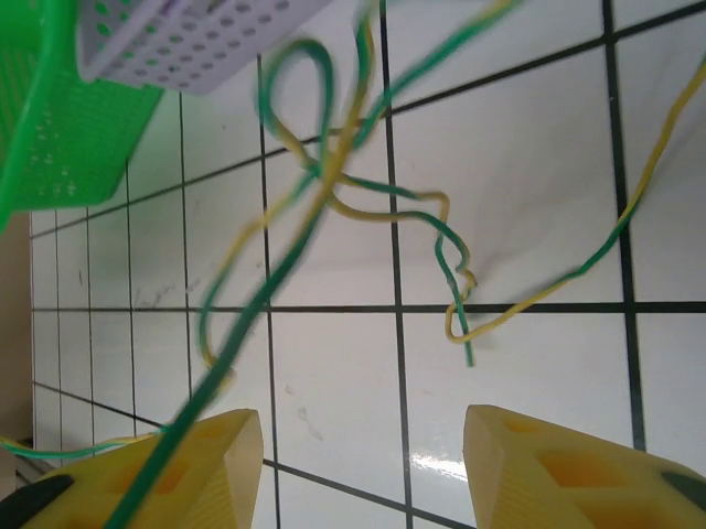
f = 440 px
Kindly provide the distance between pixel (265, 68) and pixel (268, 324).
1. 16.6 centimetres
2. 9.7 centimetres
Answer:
1. 16.6 centimetres
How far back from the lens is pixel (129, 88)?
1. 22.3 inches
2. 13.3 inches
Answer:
2. 13.3 inches
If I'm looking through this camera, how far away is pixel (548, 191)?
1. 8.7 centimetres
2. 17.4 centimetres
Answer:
2. 17.4 centimetres
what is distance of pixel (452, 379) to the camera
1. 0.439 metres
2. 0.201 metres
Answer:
2. 0.201 metres
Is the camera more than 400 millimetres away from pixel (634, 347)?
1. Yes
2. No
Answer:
2. No
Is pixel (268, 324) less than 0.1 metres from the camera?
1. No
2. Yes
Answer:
1. No
